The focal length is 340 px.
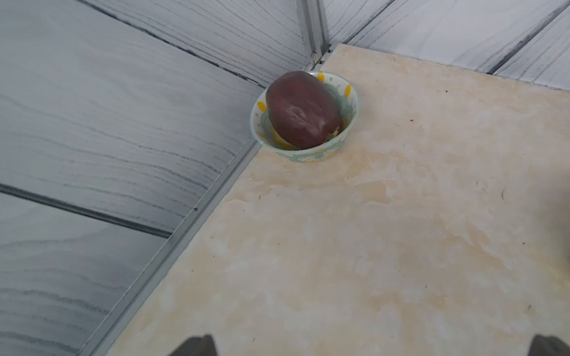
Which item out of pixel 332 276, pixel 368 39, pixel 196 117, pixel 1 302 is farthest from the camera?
pixel 368 39

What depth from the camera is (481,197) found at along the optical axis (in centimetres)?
30.5

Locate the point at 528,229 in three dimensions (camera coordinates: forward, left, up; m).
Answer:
(0.276, -0.227, -0.046)

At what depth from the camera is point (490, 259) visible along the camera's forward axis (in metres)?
0.273

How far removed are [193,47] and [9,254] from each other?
9.09 inches

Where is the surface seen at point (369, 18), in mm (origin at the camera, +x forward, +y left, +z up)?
(470, -127, 221)

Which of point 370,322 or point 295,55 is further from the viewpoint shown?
point 295,55

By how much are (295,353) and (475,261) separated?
0.553ft

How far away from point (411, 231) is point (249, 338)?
0.164m

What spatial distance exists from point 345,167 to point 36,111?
0.262m

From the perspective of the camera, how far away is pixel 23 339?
345 mm

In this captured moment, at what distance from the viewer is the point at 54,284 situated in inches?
13.84

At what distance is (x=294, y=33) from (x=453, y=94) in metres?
0.261

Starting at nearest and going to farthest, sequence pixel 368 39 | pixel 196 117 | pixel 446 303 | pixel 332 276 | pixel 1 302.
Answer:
pixel 446 303 → pixel 332 276 → pixel 1 302 → pixel 196 117 → pixel 368 39

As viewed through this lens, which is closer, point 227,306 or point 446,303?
point 446,303

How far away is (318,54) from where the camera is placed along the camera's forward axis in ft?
1.748

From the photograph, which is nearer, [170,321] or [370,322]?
[370,322]

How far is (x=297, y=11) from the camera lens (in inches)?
19.69

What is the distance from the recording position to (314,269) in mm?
312

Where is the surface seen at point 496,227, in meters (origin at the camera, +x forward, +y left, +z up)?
(0.286, -0.200, -0.045)

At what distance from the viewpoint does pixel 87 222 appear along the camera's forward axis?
0.360 m

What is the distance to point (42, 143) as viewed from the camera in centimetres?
31.3

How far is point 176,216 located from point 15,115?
0.177 m
